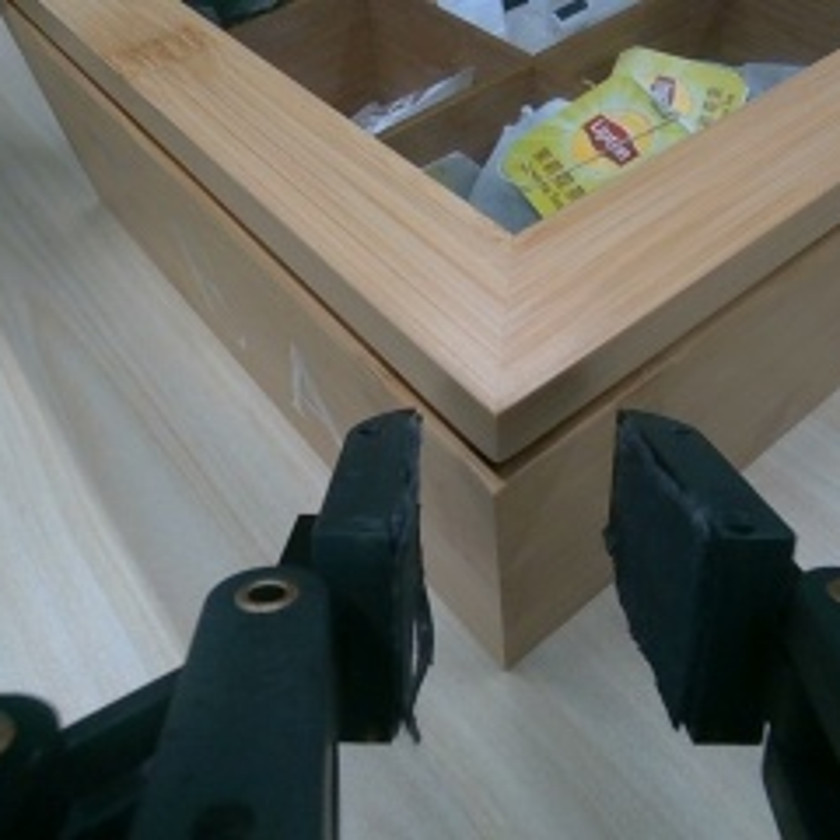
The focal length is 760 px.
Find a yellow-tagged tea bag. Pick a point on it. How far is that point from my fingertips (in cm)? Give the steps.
Where the fingertips would meet: pixel (510, 463), depth ~ 11.2 cm
Yellow-tagged tea bag: pixel (607, 131), depth ~ 15.0 cm
Ahead = object depth - fingertip depth = 15.0 - 11.2 = 3.8 cm
Right of the fingertips ~ 2.2 cm
Down from the fingertips ~ -6.3 cm
Total distance = sqrt(ahead**2 + right**2 + down**2) = sqrt(3.8**2 + 2.2**2 + (-6.3)**2) = 7.7 cm
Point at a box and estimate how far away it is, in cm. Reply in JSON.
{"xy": [705, 292], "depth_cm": 10.8}
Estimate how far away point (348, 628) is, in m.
0.073
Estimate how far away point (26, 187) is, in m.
0.291
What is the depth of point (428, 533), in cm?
14.8
